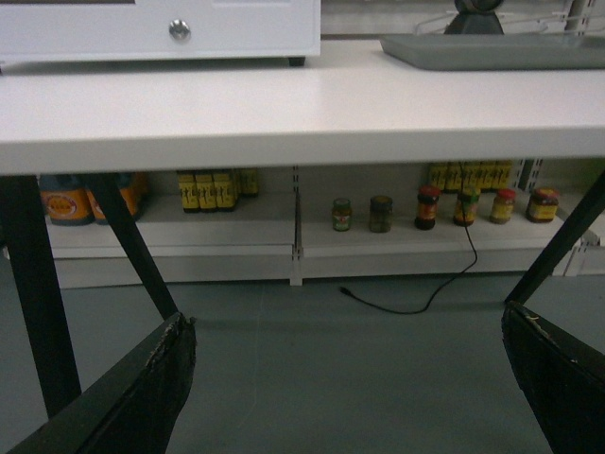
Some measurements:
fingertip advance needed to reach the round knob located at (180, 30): 14.5 in
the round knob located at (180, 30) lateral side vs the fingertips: left
